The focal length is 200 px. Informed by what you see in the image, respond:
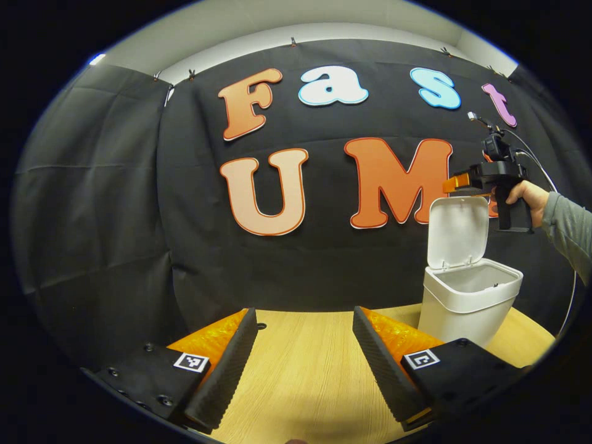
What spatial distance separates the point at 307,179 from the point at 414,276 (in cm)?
44.6

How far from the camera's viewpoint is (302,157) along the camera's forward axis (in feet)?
1.678

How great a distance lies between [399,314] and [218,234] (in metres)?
0.638

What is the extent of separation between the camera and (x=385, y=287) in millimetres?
507

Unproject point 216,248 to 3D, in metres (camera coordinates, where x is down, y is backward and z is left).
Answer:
(0.098, -0.616, 0.265)

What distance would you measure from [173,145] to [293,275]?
67.7 centimetres

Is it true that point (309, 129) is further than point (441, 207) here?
Yes

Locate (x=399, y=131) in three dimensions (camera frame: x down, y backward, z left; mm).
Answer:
(-282, -427, -278)

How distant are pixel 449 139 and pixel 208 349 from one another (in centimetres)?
67.6

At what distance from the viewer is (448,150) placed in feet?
1.298

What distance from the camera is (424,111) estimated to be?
0.398 m

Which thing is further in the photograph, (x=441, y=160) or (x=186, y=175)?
(x=186, y=175)

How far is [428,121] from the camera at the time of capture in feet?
1.316

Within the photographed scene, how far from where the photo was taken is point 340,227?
0.516 metres

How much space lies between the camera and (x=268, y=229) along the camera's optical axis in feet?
1.848

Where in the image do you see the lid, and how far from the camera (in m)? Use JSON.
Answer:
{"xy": [457, 231], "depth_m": 0.311}

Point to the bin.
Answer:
(471, 302)

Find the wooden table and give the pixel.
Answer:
(303, 382)

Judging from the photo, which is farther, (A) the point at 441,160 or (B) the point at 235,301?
(B) the point at 235,301

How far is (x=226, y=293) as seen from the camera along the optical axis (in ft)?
2.063
